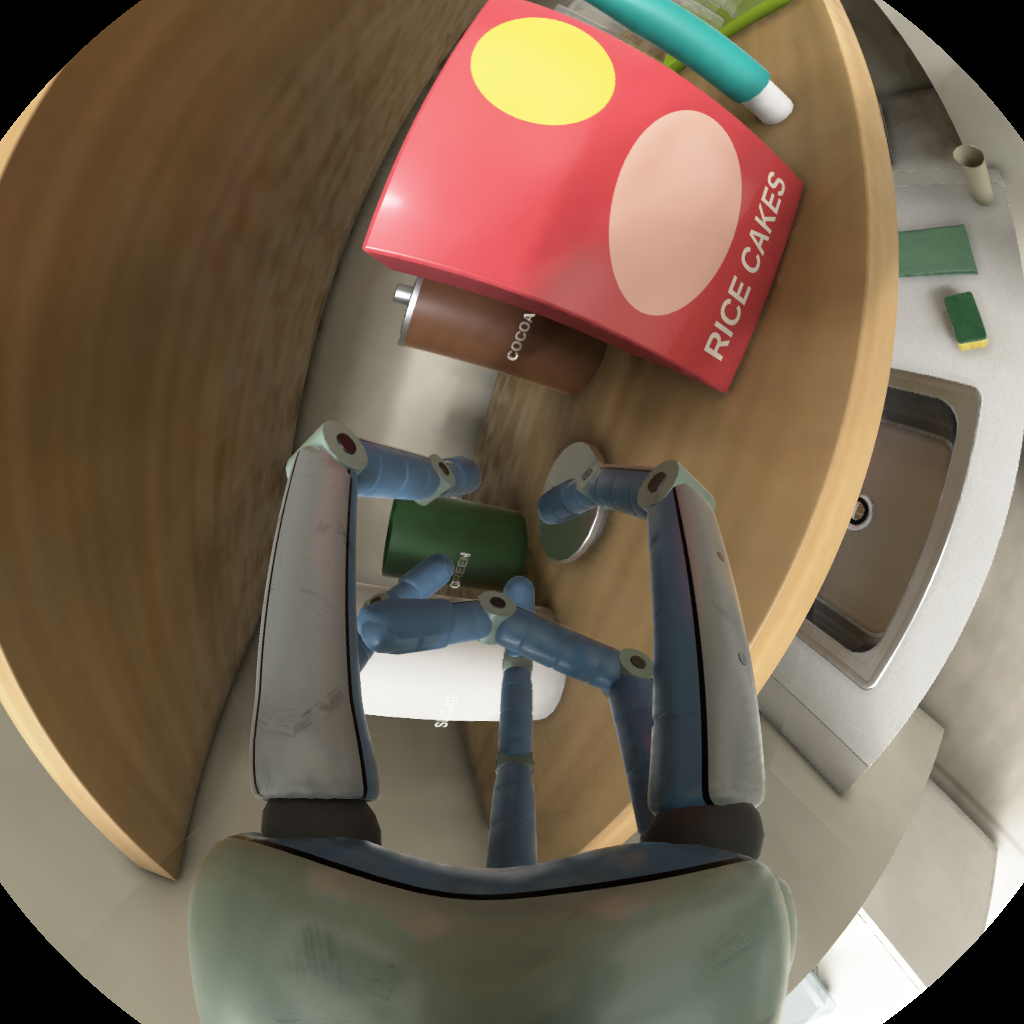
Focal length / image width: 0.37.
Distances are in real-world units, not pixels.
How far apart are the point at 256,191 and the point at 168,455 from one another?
19.5 cm

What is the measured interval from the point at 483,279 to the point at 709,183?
0.349 feet

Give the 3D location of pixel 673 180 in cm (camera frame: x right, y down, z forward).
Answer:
(6.2, -12.8, 9.8)

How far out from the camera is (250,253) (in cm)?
19.5

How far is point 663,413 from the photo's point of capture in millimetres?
199

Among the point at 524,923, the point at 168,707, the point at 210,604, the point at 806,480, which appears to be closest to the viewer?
the point at 524,923

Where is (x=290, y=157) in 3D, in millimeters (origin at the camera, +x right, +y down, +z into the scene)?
(-174, -278, 168)

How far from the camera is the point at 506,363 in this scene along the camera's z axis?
27.3 centimetres

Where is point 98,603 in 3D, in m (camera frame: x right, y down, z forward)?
(-0.218, 0.048, 0.110)

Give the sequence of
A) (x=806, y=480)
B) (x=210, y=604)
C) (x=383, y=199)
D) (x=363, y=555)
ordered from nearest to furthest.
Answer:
(x=383, y=199) < (x=806, y=480) < (x=210, y=604) < (x=363, y=555)

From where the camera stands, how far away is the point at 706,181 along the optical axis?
98 millimetres

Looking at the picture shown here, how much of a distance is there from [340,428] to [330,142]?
387mm

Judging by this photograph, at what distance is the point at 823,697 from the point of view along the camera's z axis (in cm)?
45.8

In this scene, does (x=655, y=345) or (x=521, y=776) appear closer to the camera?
(x=521, y=776)

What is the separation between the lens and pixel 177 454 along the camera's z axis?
0.188m

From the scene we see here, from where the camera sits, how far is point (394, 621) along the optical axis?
3.68 inches

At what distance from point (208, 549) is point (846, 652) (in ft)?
2.916

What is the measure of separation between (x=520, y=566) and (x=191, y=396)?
0.304 m

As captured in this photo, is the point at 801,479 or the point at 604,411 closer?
the point at 801,479

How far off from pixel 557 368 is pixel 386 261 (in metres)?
0.174

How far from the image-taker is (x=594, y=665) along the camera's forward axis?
10.6 cm

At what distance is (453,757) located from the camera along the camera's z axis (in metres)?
0.371

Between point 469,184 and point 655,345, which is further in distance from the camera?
point 655,345
